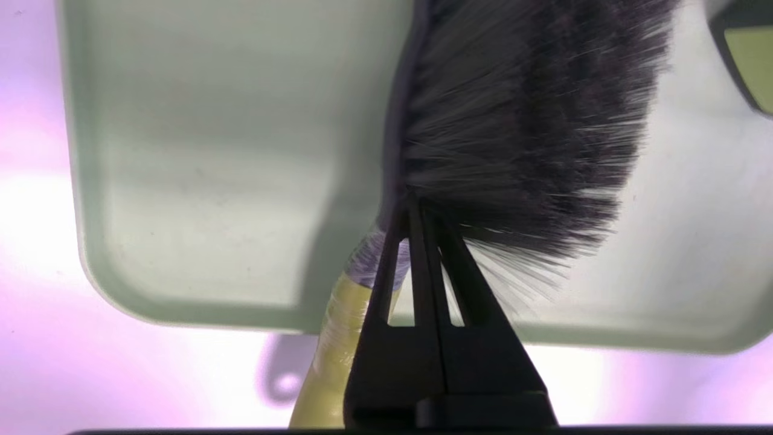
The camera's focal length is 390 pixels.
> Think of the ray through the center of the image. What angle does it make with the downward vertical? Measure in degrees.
22
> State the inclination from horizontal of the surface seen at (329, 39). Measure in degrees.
0
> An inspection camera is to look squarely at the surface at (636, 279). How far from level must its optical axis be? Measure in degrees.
90
